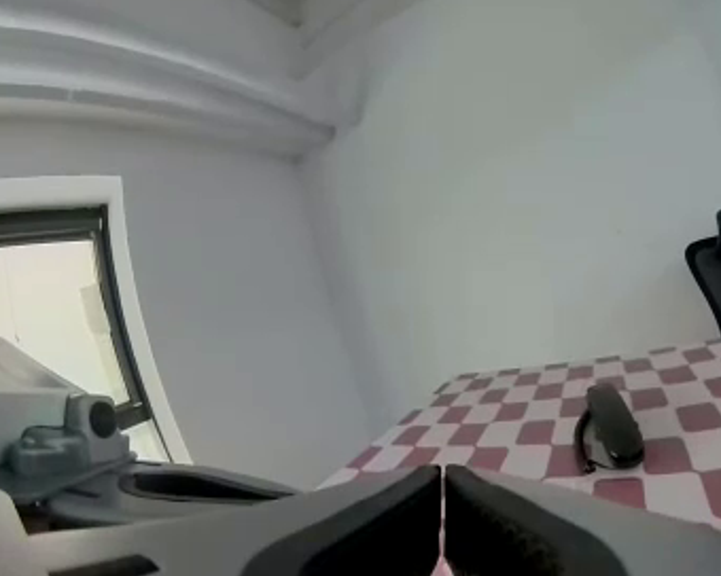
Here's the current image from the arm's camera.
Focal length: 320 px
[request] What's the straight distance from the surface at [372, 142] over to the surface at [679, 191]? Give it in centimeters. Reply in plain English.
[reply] About 145.1 cm.
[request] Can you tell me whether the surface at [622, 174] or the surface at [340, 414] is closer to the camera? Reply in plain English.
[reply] The surface at [622, 174].
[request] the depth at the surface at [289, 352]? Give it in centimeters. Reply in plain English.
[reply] Close to 159.6 cm.
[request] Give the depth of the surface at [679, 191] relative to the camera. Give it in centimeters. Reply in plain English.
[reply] Looks like 82.3 cm.
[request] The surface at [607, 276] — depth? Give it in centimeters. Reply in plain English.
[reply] Roughly 103.9 cm.
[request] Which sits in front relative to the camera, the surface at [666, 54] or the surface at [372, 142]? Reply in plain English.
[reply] I'd say the surface at [666, 54].
